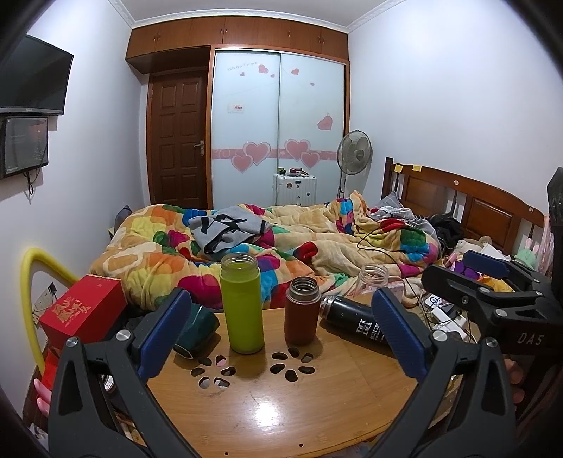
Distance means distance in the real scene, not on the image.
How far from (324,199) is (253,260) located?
229.8 centimetres

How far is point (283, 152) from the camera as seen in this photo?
224.1cm

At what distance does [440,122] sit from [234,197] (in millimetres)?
2080

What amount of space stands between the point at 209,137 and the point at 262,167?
25.75 inches

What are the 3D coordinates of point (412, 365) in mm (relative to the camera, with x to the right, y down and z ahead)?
(53, 56, 63)

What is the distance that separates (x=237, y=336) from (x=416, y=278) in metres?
0.799

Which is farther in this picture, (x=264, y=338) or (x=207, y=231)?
(x=207, y=231)

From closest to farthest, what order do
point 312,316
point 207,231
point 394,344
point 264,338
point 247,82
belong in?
point 394,344, point 312,316, point 264,338, point 207,231, point 247,82

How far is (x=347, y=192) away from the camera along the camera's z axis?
246.7 centimetres

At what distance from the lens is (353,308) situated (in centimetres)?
38.3

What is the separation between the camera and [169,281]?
1.877ft

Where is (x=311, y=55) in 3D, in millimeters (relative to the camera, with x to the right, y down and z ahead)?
(326, -1931, 1849)

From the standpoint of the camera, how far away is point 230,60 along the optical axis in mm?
1742

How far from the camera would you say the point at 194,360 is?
312 millimetres

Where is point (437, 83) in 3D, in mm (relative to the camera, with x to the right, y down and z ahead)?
(1106, -1025, 970)

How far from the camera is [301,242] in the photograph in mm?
933

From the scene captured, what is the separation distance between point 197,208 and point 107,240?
141.8 centimetres

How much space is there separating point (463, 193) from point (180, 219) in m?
1.699

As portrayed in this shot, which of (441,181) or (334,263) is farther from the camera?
(441,181)

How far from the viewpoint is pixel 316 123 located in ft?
7.199

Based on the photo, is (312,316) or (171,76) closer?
(312,316)

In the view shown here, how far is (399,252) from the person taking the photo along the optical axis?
2.803 ft

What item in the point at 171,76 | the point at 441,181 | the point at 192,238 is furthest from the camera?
the point at 171,76
